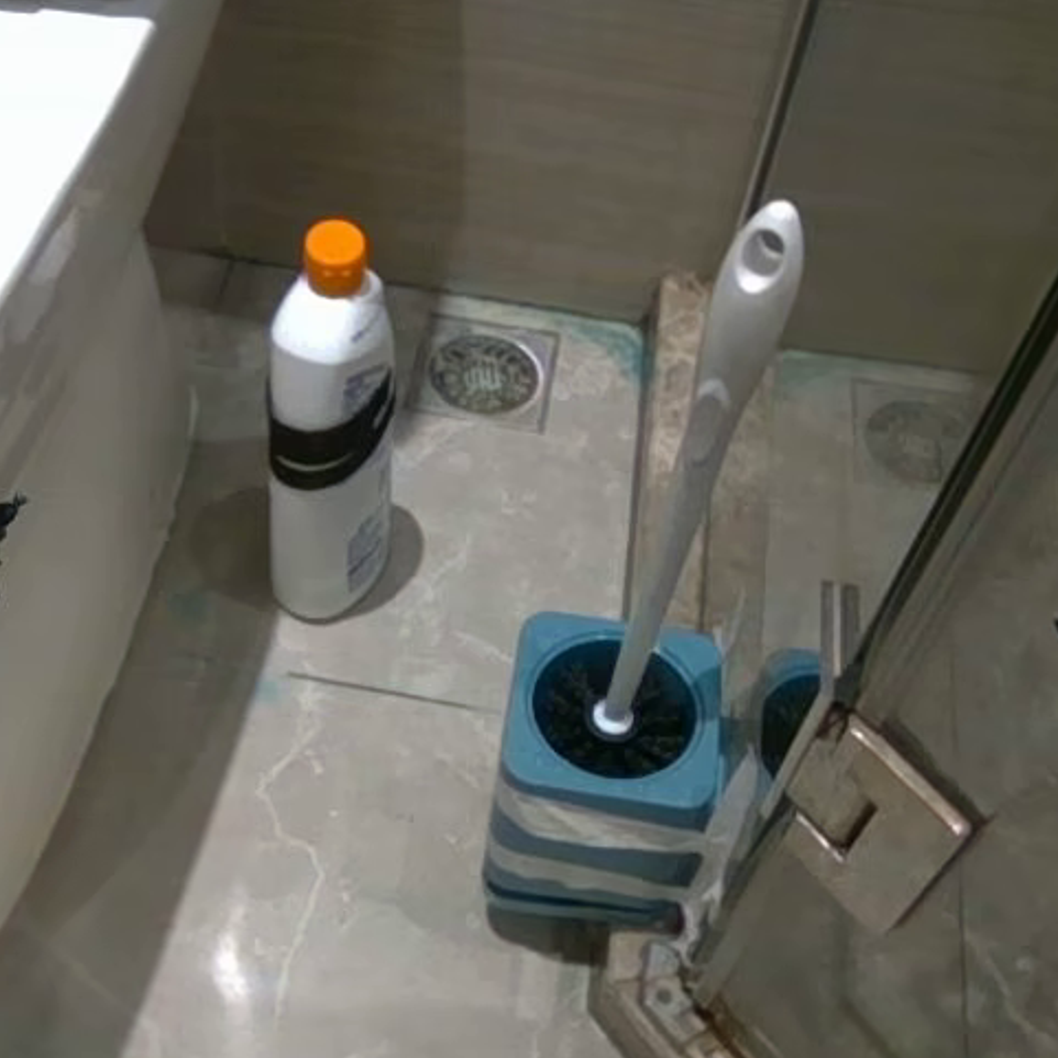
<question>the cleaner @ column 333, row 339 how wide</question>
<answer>Side to side, the width of the cleaner @ column 333, row 339 is about 0.071 m.</answer>
